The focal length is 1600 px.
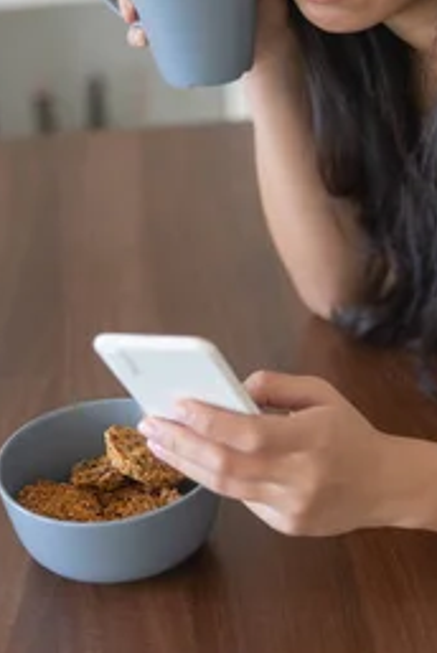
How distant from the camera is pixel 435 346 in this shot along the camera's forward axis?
1.20m

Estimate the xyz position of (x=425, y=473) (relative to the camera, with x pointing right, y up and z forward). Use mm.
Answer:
(119, -85, 921)

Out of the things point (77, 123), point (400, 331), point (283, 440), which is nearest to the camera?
point (283, 440)

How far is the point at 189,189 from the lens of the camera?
1490mm

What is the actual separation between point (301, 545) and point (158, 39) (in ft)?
1.34

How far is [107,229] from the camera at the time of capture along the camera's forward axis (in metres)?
1.41

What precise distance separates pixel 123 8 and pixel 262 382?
1.42 feet

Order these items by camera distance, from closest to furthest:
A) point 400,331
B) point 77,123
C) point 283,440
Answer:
point 283,440 < point 400,331 < point 77,123

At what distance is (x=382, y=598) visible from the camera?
2.97 ft

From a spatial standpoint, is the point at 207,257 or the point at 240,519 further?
the point at 207,257

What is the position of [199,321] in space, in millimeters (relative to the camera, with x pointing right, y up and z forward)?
(-15, 4, 1240)

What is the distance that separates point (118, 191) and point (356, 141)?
26 cm

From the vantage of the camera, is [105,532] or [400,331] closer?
[105,532]

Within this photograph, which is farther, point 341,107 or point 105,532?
point 341,107

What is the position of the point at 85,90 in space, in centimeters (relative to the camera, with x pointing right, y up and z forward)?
(-26, 45, 306)

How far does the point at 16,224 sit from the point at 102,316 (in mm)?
222

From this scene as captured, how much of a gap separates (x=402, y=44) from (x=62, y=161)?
1.30ft

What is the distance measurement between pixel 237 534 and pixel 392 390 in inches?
8.4

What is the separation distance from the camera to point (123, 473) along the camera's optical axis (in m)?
0.97

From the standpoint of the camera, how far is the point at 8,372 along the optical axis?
3.88 feet

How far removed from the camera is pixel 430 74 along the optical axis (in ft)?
4.32

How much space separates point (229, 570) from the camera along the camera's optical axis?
0.94 metres

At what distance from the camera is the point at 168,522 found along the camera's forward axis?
90 centimetres
